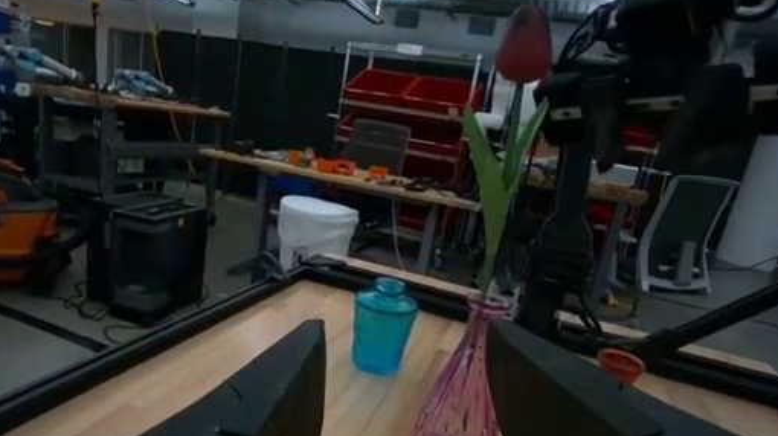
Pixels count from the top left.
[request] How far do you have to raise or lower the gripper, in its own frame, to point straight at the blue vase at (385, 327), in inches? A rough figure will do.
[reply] 7 down
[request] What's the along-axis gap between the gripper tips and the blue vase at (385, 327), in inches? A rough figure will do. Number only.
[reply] 15
